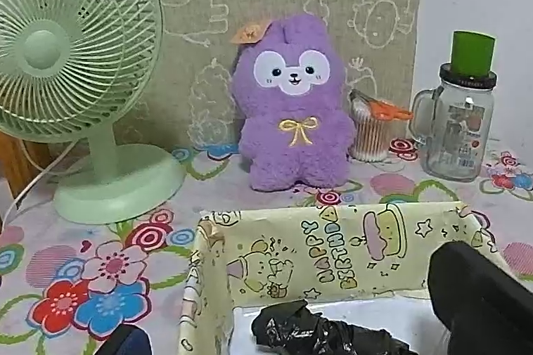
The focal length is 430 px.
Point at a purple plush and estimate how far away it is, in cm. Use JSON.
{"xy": [297, 134], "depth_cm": 48.5}
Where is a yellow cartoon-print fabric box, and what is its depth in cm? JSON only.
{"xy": [337, 252], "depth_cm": 31.6}
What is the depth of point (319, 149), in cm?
49.5
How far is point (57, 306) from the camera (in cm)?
33.2
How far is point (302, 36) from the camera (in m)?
0.515
